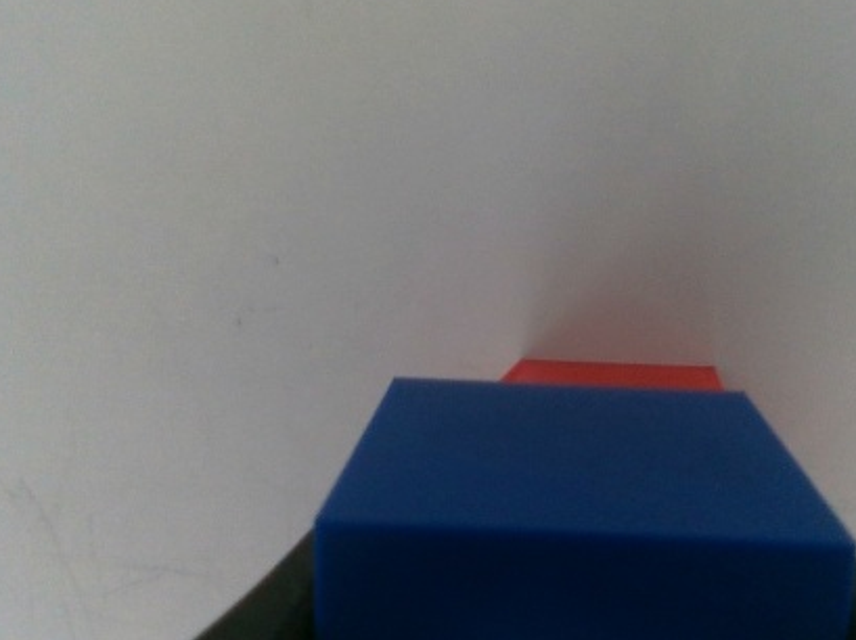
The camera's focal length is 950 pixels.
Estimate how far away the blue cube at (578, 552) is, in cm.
9.9
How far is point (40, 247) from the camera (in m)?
0.24
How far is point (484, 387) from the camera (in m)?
0.16
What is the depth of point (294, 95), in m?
0.23
